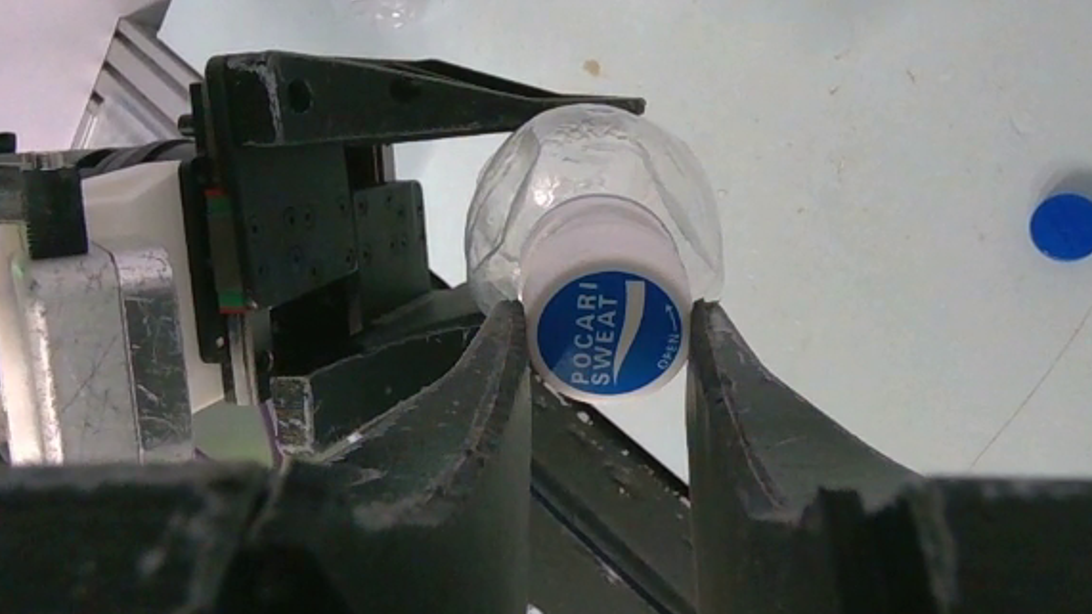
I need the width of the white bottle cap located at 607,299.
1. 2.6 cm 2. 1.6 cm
1. 2.6 cm
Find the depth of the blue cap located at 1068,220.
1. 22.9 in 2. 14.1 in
2. 14.1 in
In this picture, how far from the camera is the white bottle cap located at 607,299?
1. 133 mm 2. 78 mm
1. 133 mm
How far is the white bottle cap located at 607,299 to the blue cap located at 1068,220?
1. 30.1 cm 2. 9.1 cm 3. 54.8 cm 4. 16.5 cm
1. 30.1 cm
